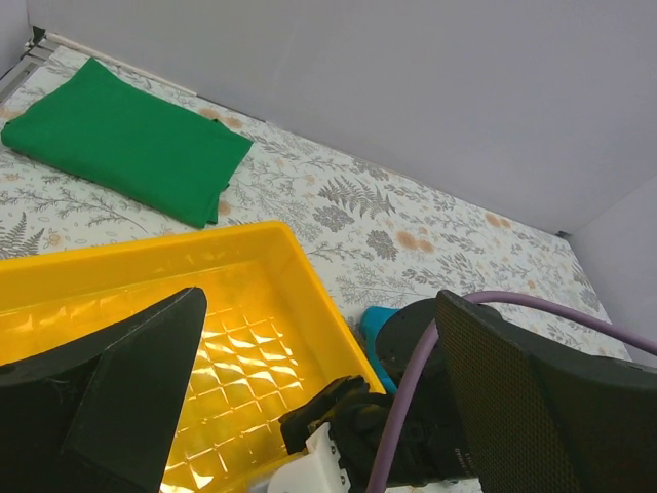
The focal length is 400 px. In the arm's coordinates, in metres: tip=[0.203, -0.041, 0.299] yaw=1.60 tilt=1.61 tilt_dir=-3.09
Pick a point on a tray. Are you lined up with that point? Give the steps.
Tray: at (277, 341)
Going straight down, the gripper lands at: (170, 474)
Gap right in the image ≈ 0.085 m
Gap up in the image ≈ 0.146 m
Image right, in the arm's axes = (cos(yaw), sin(yaw)) = (cos(1.60), sin(1.60)) = (-0.029, 1.000)
Image up, in the arm's axes = (-sin(yaw), cos(yaw)) = (-1.000, -0.029)
Move = gap right × image right + gap up × image up = 0.085 × (-0.029, 1.000) + 0.146 × (-1.000, -0.029) = (-0.148, 0.081) m
Goal = tip + move = (0.203, -0.041) + (-0.148, 0.081) = (0.055, 0.040) m
Length of the move = √((-0.148)² + 0.081²) = 0.169 m
Lined up (within 0.02 m)? 0.169 ≥ 0.02, so no
